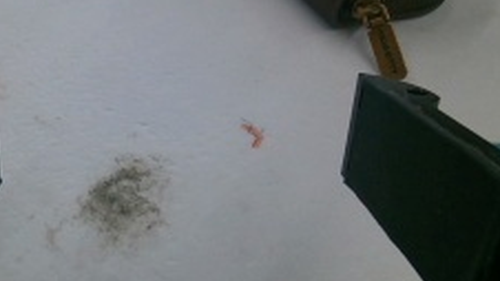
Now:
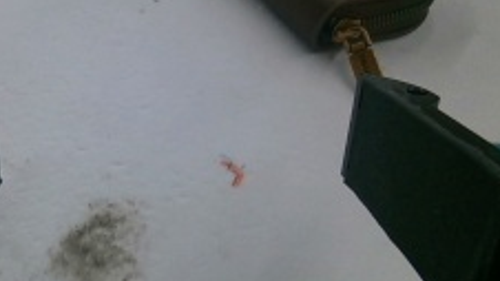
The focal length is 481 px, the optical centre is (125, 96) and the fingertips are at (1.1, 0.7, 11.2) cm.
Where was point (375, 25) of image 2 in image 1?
[394, 3]
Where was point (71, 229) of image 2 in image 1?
[99, 180]
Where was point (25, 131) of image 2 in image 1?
[56, 92]
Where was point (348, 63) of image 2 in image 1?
[367, 38]
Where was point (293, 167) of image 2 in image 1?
[311, 132]
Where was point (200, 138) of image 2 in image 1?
[222, 103]
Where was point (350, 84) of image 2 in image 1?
[368, 59]
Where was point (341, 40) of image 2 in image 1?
[361, 16]
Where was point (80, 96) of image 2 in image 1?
[108, 62]
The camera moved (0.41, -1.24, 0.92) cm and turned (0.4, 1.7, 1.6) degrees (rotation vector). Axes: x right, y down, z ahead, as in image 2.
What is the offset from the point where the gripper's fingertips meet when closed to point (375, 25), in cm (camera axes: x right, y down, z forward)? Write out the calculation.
Match in image 1: (394, 3)
Lens distortion: small
Corrected for the turn = (394, 3) rotated by (-0.4, -1.7, -1.6) degrees = (373, 1)
Shift in y = 1 - 25 = -24 px
Pixels from centre = 1 - 96 = -95 px
Depth = (focal length * move down - pixels from centre * move ahead) / shift = (481 * (-1.24) - (-95) * 0.92) / (-24) = (-596.44 - (-87.4)) / (-24) = -509.04 / (-24) = 21.2 cm
Right of the camera = (x - centre x) * depth / focal length = (375 - 125) * 21.2 / 481 = 11.0 cm
Down from the camera = (y - centre y) * depth / focal length = (25 - 96) * 21.2 / 481 = -3.1 cm
Offset = (right, down, depth) - fingertips = (11.0, -3.1, 21.2) - (1.1, 0.7, 11.2) = (9.9, -3.8, 10.0) cm
Between the fingers? no
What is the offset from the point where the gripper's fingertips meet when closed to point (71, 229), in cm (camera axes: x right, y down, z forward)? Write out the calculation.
Match in image 1: (99, 180)
Lens distortion: small
Corrected for the turn = (99, 180) rotated by (-0.4, -1.7, -1.6) degrees = (87, 185)
Shift in y = 185 - 229 = -44 px
Pixels from centre = 185 - 96 = 89 px
Depth = (focal length * move down - pixels from centre * move ahead) / shift = (481 * (-1.24) - 89 * 0.92) / (-44) = (-596.44 - 81.88) / (-44) = -678.32 / (-44) = 15.4 cm
Right of the camera = (x - centre x) * depth / focal length = (71 - 125) * 15.4 / 481 = -1.7 cm
Down from the camera = (y - centre y) * depth / focal length = (229 - 96) * 15.4 / 481 = 4.3 cm
Offset = (right, down, depth) - fingertips = (-1.7, 4.3, 15.4) - (1.1, 0.7, 11.2) = (-2.8, 3.6, 4.2) cm
Between the fingers? no
